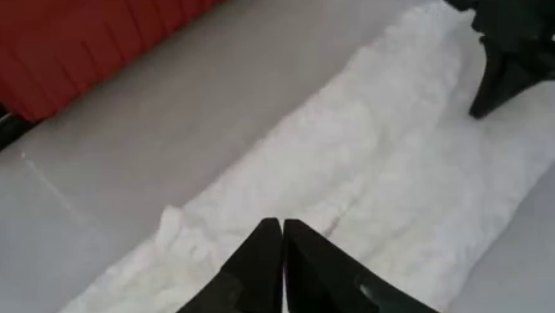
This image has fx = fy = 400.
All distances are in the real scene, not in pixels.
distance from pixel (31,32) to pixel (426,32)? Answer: Approximately 0.442 m.
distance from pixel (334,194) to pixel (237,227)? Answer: Approximately 0.100 m.
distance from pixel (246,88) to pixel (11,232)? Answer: Approximately 0.296 m.
